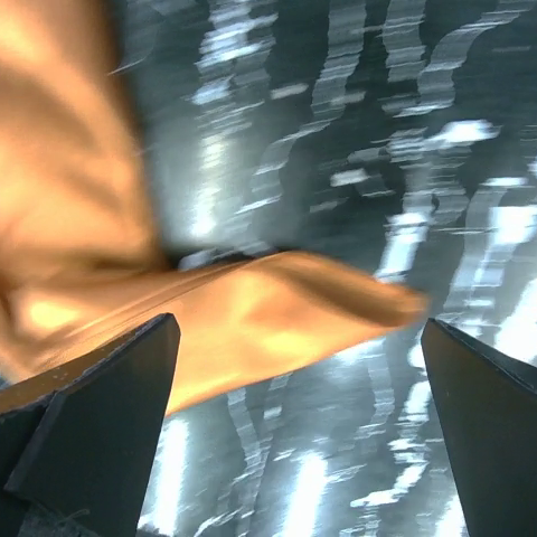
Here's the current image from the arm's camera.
**Looking down from my wrist, is the large orange-brown soft cloth napkin located at (54, 267) off to my left? Yes or no?**
yes

**fingertips to the large orange-brown soft cloth napkin located at (54, 267), forward component along the tool axis only (inches)?**
3

